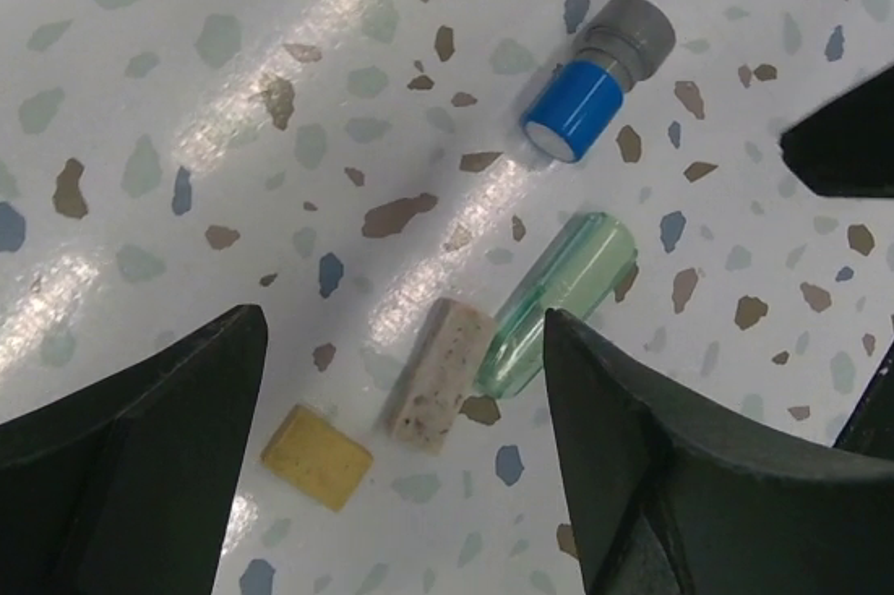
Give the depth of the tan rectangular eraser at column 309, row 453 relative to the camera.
The camera is 21.3cm from the tan rectangular eraser at column 309, row 453.
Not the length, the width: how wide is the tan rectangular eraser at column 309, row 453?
My estimate is 2.2cm.
